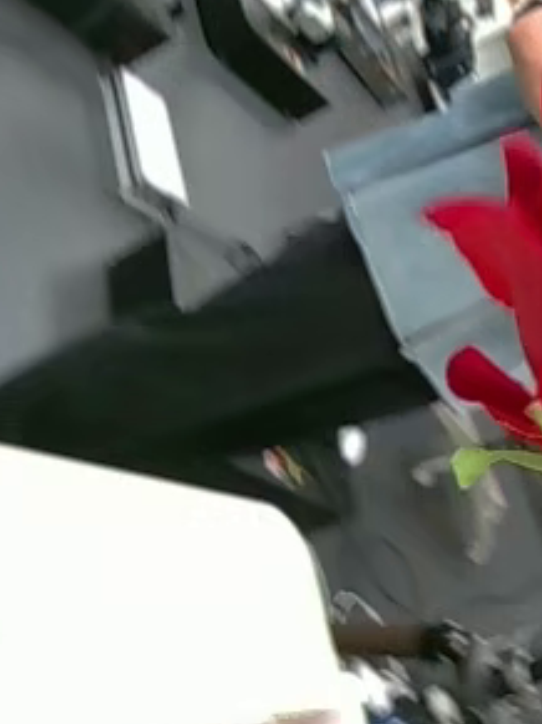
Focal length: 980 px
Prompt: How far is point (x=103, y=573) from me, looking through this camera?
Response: Depth: 72.3 cm.

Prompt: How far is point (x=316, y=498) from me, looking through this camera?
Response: Depth: 248.2 cm.

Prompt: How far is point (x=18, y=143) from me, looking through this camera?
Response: Depth: 227.1 cm.

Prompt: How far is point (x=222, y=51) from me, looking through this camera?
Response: Depth: 365.2 cm.

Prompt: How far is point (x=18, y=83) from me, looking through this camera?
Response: Depth: 236.3 cm.

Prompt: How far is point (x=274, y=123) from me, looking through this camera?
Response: Depth: 389.5 cm.

